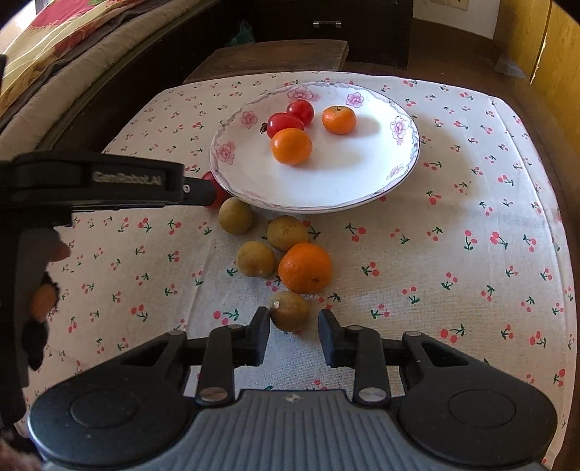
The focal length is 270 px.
range to the brown-green fruit near <290, 312>	16.0 cm
range to the point at <202, 317>	19.0 cm
range to the point at <308, 98>	26.6 cm
range to the orange near <305, 267>	16.7 cm
